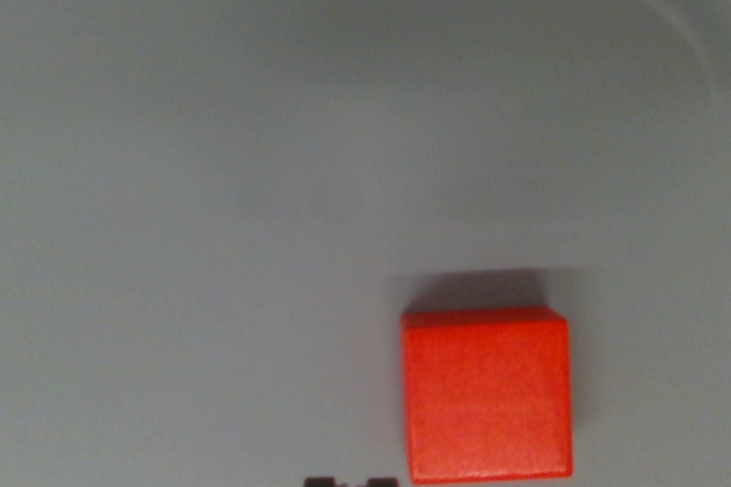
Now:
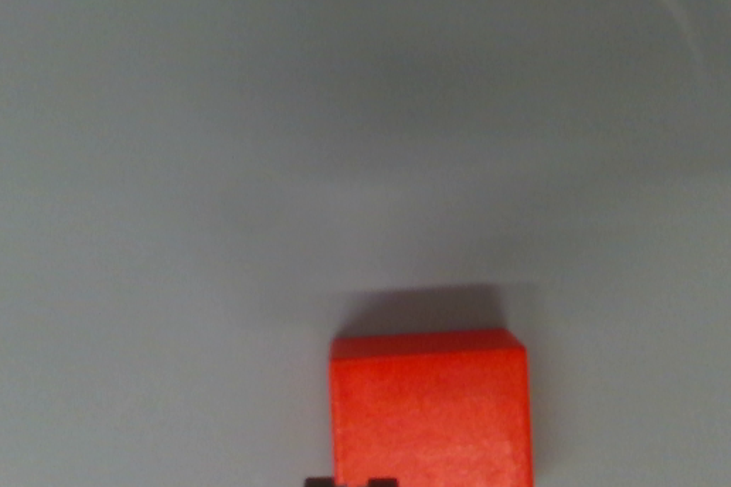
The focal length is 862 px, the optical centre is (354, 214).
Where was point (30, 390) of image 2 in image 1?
[153, 352]
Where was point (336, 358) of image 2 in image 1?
[408, 327]
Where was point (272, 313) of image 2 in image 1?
[352, 291]
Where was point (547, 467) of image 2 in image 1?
[581, 423]
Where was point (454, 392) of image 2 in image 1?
[507, 357]
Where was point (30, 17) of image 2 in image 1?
[157, 44]
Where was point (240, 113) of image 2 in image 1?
[327, 125]
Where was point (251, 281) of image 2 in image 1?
[335, 264]
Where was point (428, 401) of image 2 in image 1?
[485, 363]
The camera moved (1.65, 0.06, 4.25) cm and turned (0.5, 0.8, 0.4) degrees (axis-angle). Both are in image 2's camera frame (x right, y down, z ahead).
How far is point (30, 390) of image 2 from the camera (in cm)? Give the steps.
Match in image 1: (153, 352)
Lens distortion: small
Corrected for the turn = (153, 352) rotated by (-0.5, -0.8, -0.4) degrees = (141, 362)
Disparity in x = 141 - 30 = 111 px
Pixels from centre = 141 - 354 = -213 px
Depth = (focal length · move right - pixels from centre · move ahead) / disparity = (862 · 1.65 - (-213) · 4.25) / 111 = (1422.3 - (-905.25)) / 111 = 2327.55 / 111 = 21.0 cm
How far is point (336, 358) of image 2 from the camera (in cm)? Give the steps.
Match in image 1: (408, 327)
Lens distortion: small
Corrected for the turn = (408, 327) rotated by (-0.5, -0.8, -0.4) degrees = (397, 334)
Disparity in x = 397 - 336 = 61 px
Pixels from centre = 397 - 354 = 43 px
Depth = (focal length · move right - pixels from centre · move ahead) / disparity = (862 · 1.65 - 43 · 4.25) / 61 = (1422.3 - 182.75) / 61 = 1239.55 / 61 = 20.3 cm
